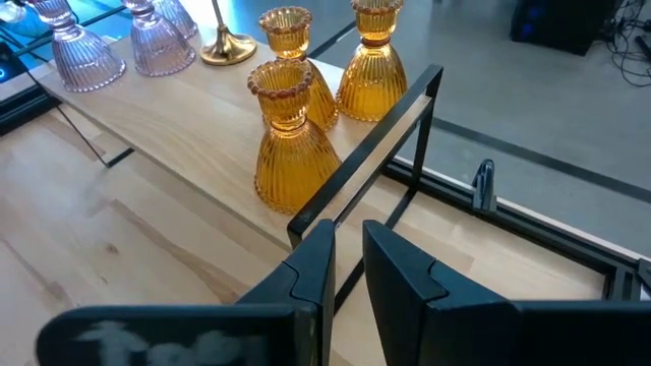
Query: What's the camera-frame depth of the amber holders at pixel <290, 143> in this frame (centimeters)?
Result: That's 21.8 cm.
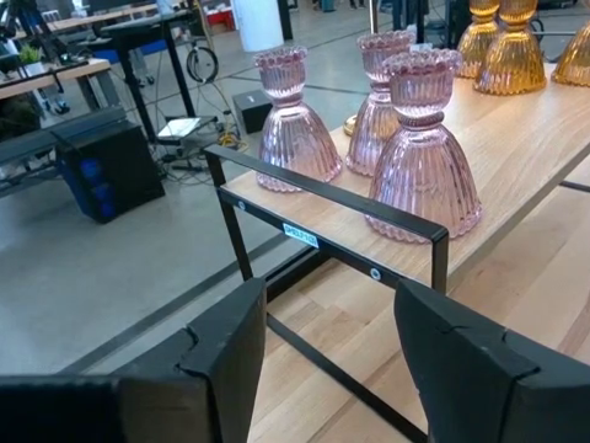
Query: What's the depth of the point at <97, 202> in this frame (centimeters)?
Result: That's 231.3 cm.
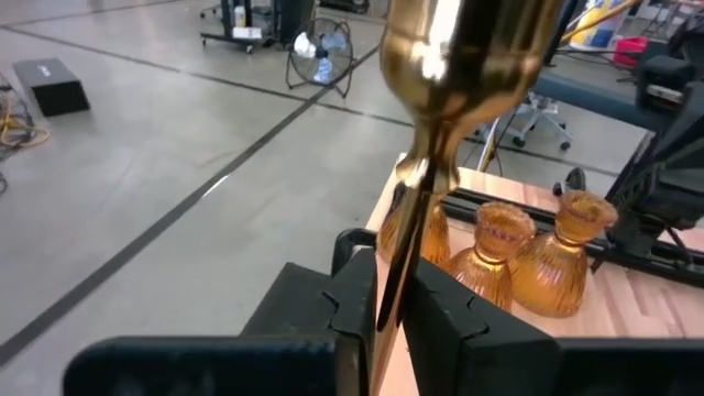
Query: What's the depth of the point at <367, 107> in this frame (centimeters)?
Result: That's 302.0 cm.
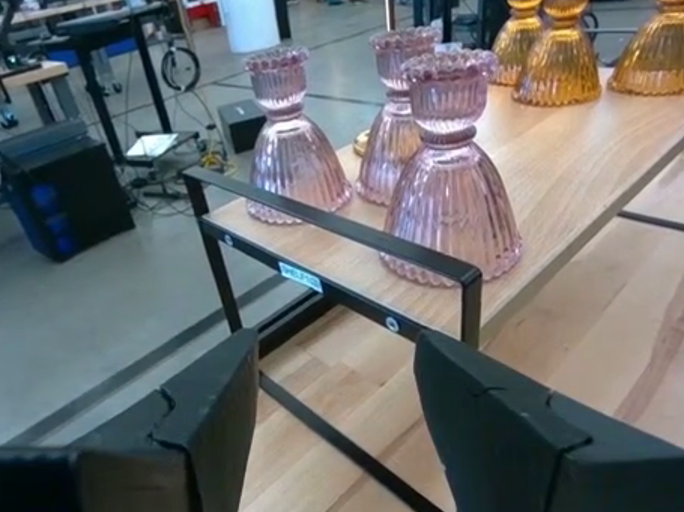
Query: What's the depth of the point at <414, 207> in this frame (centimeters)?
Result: That's 23.4 cm.
